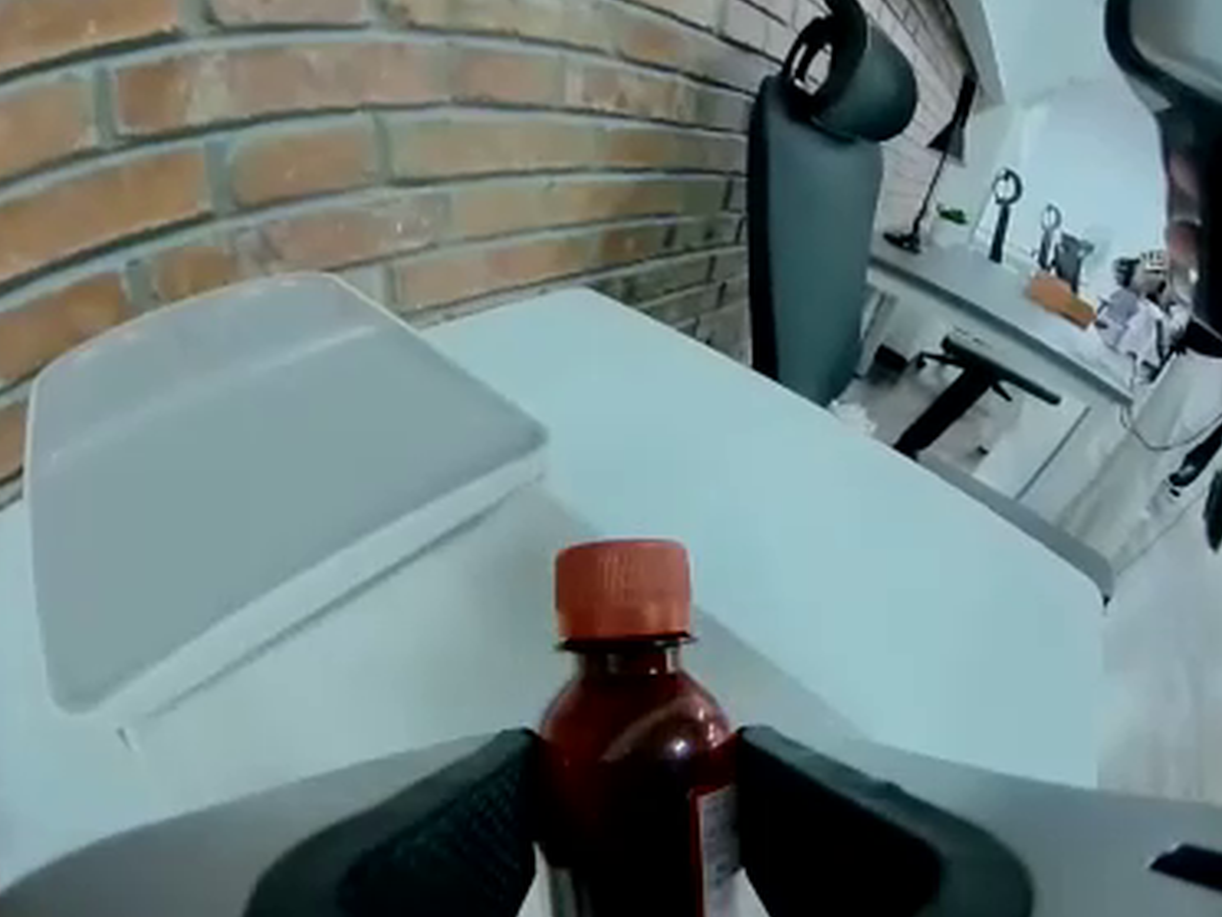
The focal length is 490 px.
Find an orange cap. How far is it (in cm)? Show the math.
Location: (625, 593)
Edges: (556, 589), (688, 589)
Size in pixels = 688 - 556 = 132 px
Real size ~ 2.9 cm
Distance = focal length * real size / size in pixels = 490 * 2.9 / 132 = 10.8 cm
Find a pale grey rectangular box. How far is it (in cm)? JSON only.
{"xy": [261, 478], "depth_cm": 16.2}
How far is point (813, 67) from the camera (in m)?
0.547
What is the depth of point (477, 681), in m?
0.198
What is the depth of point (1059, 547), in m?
0.372
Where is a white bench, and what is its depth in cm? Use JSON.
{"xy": [888, 550], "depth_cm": 29.9}
